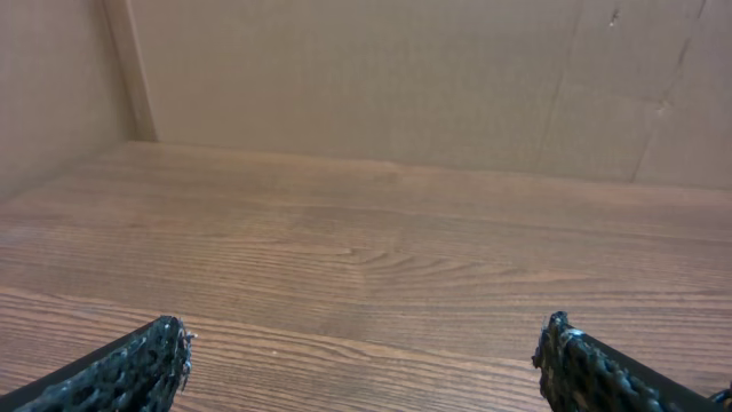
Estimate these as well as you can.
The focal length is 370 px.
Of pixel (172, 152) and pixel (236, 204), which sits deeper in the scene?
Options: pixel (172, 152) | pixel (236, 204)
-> pixel (172, 152)
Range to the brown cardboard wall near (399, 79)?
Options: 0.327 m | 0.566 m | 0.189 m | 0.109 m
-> 0.566 m
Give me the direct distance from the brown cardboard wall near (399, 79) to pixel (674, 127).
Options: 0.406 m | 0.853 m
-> 0.406 m
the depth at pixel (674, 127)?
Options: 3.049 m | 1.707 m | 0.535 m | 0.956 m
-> 0.535 m
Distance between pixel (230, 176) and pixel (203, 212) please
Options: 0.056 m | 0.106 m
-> 0.106 m
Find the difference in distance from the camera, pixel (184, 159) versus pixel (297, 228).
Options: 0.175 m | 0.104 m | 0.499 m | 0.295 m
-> 0.175 m
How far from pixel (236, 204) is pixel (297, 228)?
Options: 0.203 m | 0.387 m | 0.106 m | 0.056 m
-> 0.106 m
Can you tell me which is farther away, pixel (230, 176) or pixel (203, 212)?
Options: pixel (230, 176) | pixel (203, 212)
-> pixel (230, 176)
